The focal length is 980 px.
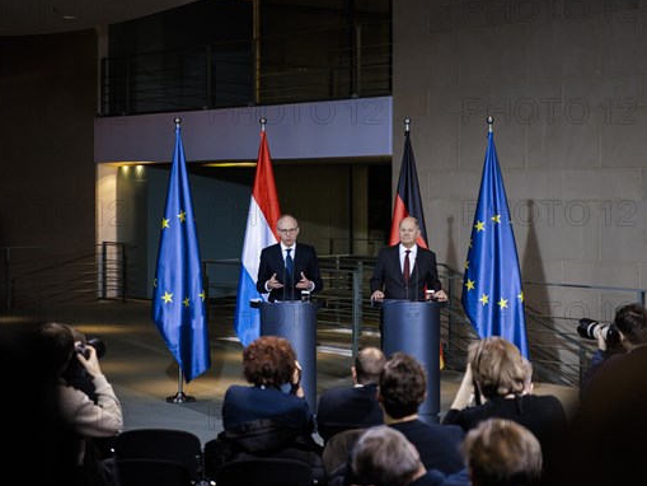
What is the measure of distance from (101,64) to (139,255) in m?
3.07

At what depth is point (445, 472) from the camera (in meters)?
3.19

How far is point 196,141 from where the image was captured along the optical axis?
530 inches

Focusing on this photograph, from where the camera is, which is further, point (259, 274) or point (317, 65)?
point (317, 65)

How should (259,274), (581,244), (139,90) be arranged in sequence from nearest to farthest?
(259,274) < (581,244) < (139,90)

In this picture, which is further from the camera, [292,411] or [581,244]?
[581,244]

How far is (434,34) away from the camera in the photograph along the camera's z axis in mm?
10275

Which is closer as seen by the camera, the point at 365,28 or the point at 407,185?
the point at 407,185

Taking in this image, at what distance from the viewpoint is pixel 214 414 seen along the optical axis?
301 inches

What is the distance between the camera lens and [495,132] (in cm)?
971

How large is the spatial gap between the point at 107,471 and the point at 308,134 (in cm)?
898

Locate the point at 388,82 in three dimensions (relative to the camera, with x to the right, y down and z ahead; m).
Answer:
(0.99, -2.45, 14.98)

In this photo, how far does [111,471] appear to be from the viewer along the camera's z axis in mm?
3203

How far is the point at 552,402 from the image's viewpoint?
11.0ft

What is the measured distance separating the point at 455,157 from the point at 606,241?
192 cm

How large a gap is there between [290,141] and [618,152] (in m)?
4.42

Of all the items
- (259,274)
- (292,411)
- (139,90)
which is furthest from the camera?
(139,90)

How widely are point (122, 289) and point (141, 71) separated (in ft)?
11.5

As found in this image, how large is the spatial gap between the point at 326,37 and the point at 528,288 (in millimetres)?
7474

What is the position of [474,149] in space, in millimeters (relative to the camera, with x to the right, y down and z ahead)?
(1528, -943, 9925)

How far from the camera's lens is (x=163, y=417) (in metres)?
7.53

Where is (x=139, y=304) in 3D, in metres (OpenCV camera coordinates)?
(-2.91, 0.97, 15.56)

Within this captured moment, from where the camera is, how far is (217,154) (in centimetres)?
1314
